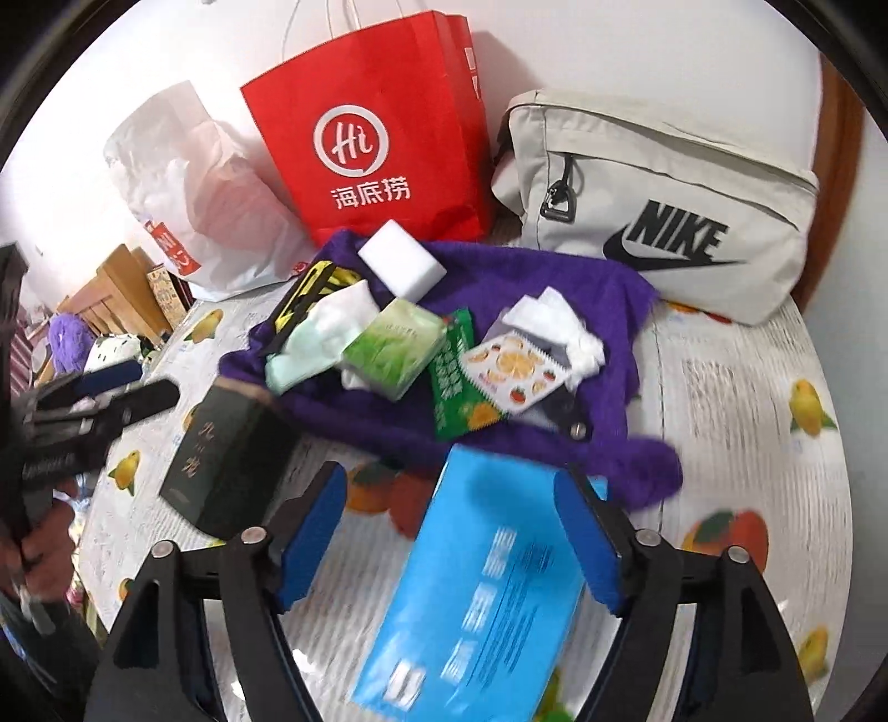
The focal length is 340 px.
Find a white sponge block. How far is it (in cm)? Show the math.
Location: (403, 259)
Opposite edges: (382, 282), (420, 243)
Span in pixels = √((420 - 382)² + (282 - 243)²) = 54 px
True span ≈ 5.2 cm
Distance = focal length × true span / span in pixels = 340 × 5.2 / 54 = 32.7 cm
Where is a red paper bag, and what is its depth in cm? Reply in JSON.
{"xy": [372, 134], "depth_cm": 26.6}
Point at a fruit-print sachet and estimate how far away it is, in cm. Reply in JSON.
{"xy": [514, 370], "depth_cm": 25.1}
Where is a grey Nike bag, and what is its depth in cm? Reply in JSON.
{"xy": [655, 206], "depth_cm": 22.3}
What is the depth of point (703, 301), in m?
0.257
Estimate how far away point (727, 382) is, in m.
0.225
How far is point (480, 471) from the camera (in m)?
0.170
